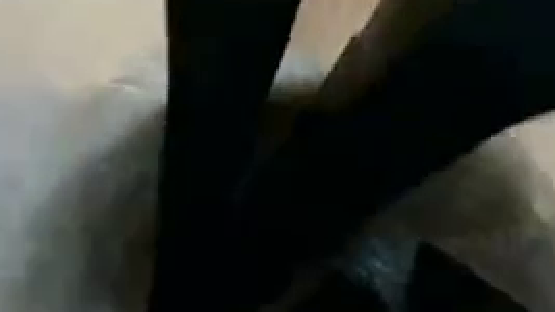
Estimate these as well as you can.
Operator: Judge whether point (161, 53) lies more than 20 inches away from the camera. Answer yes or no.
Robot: No
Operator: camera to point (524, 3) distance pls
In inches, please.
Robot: Approx. 3.2 inches
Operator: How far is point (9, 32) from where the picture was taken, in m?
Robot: Approx. 0.235 metres
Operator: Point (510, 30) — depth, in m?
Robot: Approx. 0.083 metres
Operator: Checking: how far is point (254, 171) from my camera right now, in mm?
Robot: Approx. 100 millimetres
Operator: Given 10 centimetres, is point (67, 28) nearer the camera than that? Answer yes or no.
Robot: No
